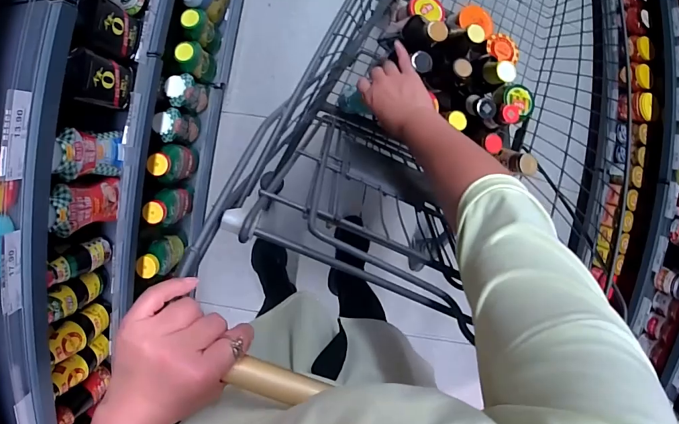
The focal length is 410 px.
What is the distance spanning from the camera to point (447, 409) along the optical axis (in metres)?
0.211

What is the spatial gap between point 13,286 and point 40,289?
0.036m

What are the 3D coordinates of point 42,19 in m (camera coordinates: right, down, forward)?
(-0.316, -0.238, 0.339)

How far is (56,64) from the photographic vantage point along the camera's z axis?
1.186 feet

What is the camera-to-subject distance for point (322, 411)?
217mm

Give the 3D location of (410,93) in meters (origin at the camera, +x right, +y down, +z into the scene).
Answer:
(0.091, -0.147, 0.491)

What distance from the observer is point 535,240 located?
259 mm

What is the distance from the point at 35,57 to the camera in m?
0.345

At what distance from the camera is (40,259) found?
38.6 centimetres

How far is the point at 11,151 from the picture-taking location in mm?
331

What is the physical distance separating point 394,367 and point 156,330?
32.9cm

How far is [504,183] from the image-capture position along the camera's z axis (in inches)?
12.55

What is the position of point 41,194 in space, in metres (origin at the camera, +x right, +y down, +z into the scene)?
(-0.334, -0.032, 0.378)

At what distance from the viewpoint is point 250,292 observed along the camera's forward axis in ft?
4.014
